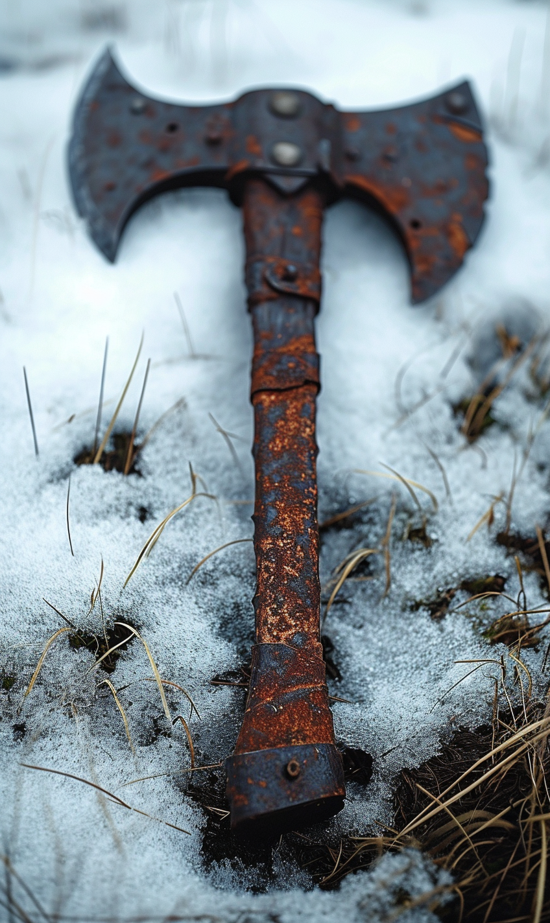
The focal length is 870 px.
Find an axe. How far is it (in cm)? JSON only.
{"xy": [284, 306], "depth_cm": 47.1}
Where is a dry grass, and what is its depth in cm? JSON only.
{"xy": [165, 524], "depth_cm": 44.7}
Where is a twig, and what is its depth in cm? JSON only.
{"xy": [104, 792], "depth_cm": 36.2}
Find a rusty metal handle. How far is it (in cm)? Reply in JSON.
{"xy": [286, 530], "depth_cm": 40.1}
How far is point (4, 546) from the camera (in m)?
0.43
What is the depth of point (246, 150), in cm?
50.4
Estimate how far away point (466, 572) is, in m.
0.45
